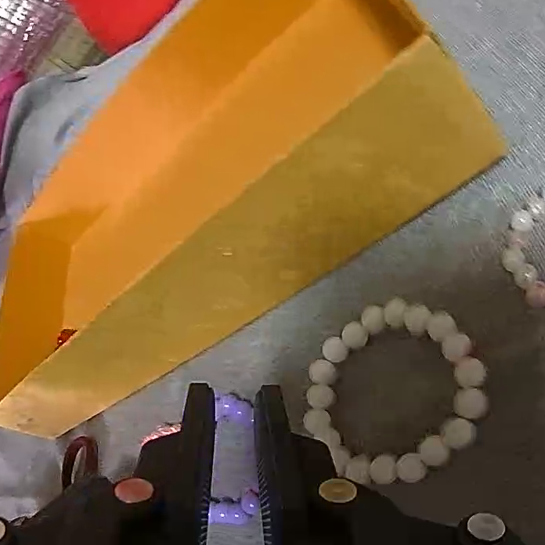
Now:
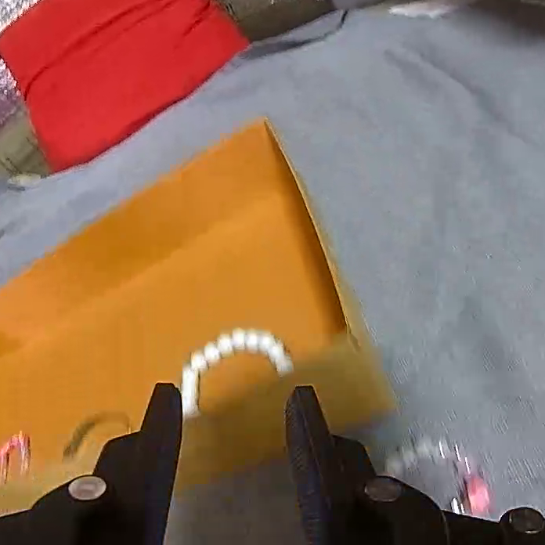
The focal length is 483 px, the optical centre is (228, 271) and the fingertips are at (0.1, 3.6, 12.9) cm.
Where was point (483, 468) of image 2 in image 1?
out of view
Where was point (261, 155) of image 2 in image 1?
out of view
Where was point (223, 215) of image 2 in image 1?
[282, 21]
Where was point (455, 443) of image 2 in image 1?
out of view
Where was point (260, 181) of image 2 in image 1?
out of view
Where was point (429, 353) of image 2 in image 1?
[533, 93]
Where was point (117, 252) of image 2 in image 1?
[183, 92]
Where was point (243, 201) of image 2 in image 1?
[302, 5]
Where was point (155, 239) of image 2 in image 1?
[220, 68]
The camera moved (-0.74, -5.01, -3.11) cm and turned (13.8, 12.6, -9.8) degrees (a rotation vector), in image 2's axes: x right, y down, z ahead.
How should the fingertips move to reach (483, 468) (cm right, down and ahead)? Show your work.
Match in image 1: out of view, so can't triangulate
Depth ≈ 16.4 cm
Right of the camera ≈ 10.3 cm
Down from the camera ≈ 8.0 cm
Offset = (right, down, depth) - fingertips = (10.3, 8.0, 16.4) - (0.1, 3.6, 12.9) = (10.2, 4.4, 3.5) cm
Between the fingers? no
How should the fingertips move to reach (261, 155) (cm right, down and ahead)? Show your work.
Match in image 1: out of view, so can't triangulate
Depth ≈ 33.3 cm
Right of the camera ≈ 2.3 cm
Down from the camera ≈ -8.2 cm
Offset = (right, down, depth) - fingertips = (2.3, -8.2, 33.3) - (0.1, 3.6, 12.9) = (2.2, -11.8, 20.4) cm
Between the fingers? no
